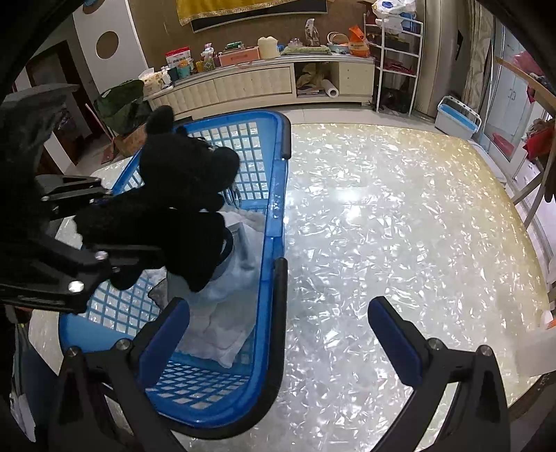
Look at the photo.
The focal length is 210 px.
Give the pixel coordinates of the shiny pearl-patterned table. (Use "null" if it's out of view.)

column 382, row 225

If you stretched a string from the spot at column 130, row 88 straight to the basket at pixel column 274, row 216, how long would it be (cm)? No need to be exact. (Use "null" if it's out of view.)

158 centimetres.

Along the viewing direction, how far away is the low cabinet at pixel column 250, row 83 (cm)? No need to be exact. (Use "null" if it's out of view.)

119 centimetres.

